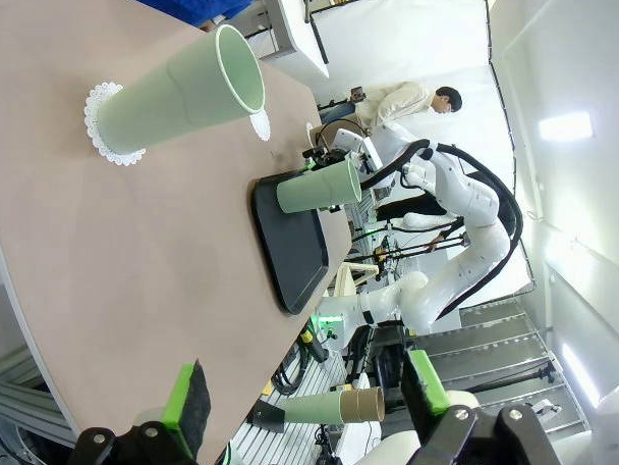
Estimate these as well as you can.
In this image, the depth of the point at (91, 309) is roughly 0.3 m.
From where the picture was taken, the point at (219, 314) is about 0.5 m away.
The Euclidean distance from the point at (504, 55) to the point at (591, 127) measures 1.9 m.
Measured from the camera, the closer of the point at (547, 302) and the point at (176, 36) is the point at (176, 36).
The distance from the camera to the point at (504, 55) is 3.8 m.
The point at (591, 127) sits 2.4 m from the camera.
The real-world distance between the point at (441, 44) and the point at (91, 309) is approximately 4.2 m.
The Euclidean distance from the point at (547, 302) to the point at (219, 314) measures 4.3 m.
